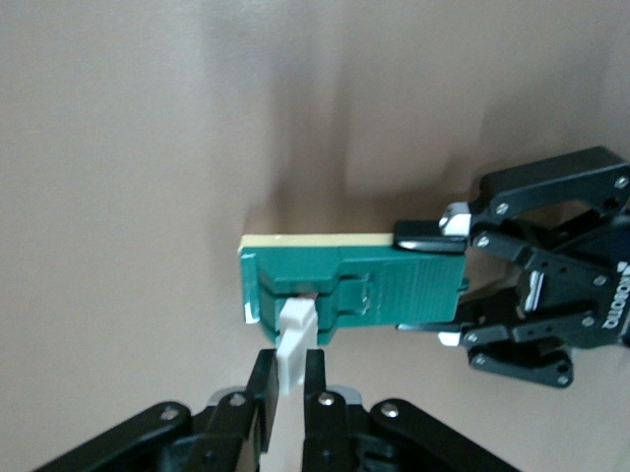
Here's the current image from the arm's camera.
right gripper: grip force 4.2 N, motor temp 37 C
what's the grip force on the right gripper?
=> The right gripper's grip force is 4.2 N.
Is the spot at pixel x=590, y=89 more than 17 in from where the picture was taken? Answer in JSON.
=> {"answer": false}
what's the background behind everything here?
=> A plain, light greyish-beige surface.
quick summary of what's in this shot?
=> Two black robotic grippers are at work on a plain pale background, one holding a green plastic part with a cream edge and the other at a small white piece against it.
How much distance lies between the spot at x=394, y=285 and the spot at pixel x=97, y=76, point to point? [inches] Round it. Answer in JSON.
=> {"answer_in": 7}
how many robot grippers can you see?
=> There are two grippers in view.
